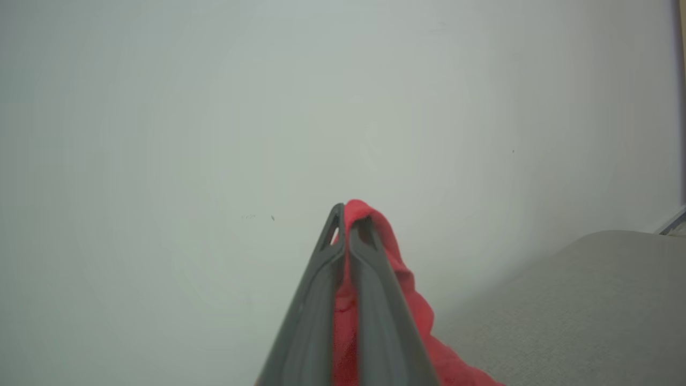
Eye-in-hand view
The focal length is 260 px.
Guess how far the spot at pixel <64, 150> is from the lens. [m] 0.367 meters
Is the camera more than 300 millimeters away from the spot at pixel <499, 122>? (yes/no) yes
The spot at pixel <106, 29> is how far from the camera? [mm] 371 millimeters
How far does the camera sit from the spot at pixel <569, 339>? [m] 0.333 meters
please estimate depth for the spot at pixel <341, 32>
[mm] 479 millimeters
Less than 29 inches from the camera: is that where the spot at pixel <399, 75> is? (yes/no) yes
